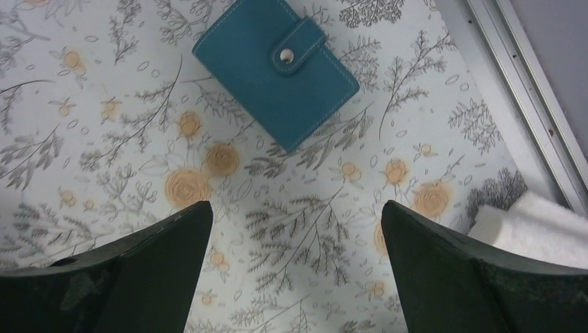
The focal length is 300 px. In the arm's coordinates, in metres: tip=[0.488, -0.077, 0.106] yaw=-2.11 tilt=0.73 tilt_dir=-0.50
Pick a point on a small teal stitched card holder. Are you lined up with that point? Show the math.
Small teal stitched card holder: pixel (262, 51)
Where the gripper would land if lowered vertically: (301, 174)
Gap right in the picture ≈ -0.026 m
Gap up in the picture ≈ 0.092 m
Picture right, in the arm's axes = (cos(yaw), sin(yaw)) = (cos(-2.11), sin(-2.11)) = (-0.513, -0.858)
Picture up, in the arm's axes = (-sin(yaw), cos(yaw)) = (0.858, -0.513)
Move = gap right * picture right + gap up * picture up = -0.026 * (-0.513, -0.858) + 0.092 * (0.858, -0.513) = (0.092, -0.025) m
Target = tip + move = (0.488, -0.077) + (0.092, -0.025) = (0.580, -0.102) m
Distance to move = sqrt(0.092^2 + (-0.025)^2) = 0.095 m
Lined up (within 0.02 m)? 0.095 >= 0.02, so no
